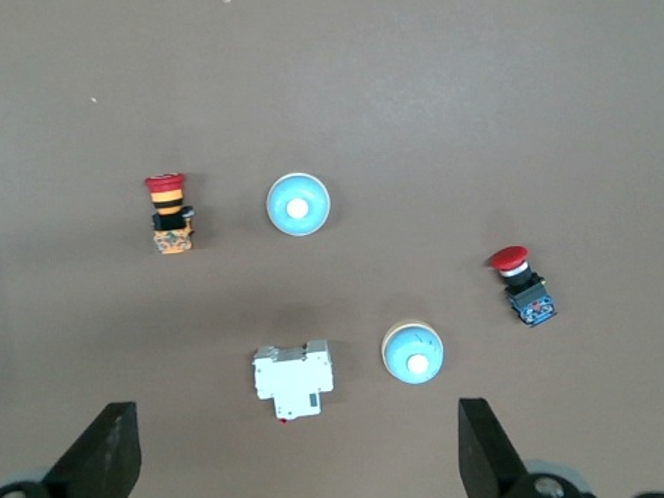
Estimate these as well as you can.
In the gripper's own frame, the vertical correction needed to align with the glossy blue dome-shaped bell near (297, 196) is 3 centimeters up.
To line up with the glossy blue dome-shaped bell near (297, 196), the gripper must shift left.
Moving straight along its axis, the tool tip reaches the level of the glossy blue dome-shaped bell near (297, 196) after 37 centimeters.
